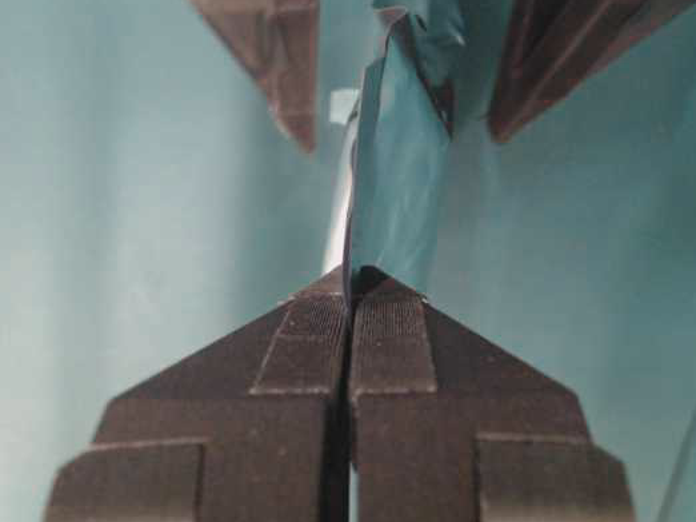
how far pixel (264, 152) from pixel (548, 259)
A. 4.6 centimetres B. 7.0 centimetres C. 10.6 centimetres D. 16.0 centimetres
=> C.
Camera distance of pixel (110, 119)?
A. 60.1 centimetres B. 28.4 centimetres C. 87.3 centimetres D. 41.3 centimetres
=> B.
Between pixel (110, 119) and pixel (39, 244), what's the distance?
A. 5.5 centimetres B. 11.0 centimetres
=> A.
